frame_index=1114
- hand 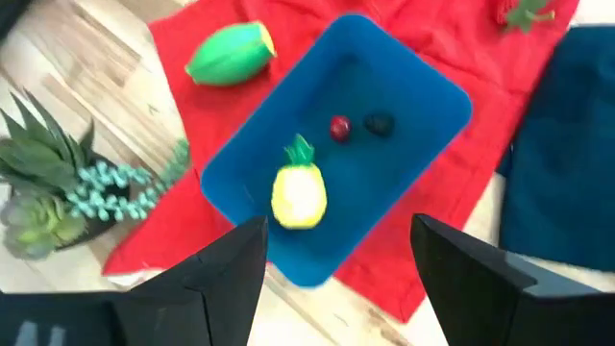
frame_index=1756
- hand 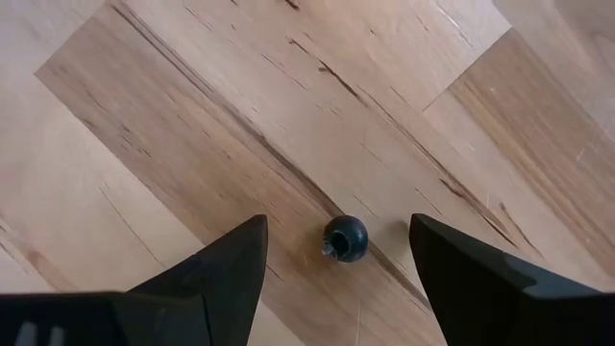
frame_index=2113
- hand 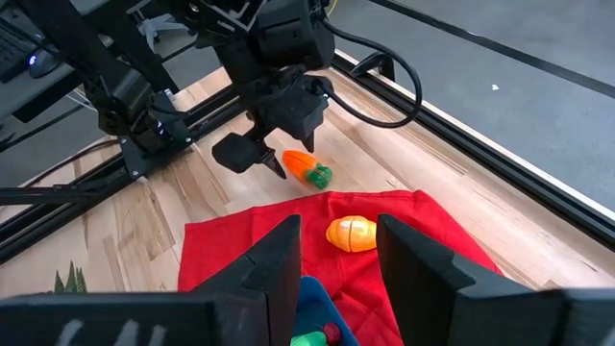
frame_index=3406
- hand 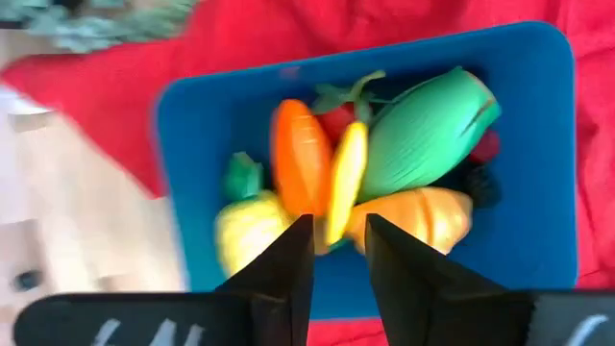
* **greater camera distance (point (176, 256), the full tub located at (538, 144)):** point (176, 256)
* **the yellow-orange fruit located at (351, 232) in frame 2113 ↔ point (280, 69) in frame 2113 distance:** 20 cm
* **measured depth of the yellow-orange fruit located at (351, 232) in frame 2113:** 38 cm
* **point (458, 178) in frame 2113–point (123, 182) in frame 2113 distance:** 55 cm
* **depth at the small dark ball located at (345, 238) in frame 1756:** 10 cm
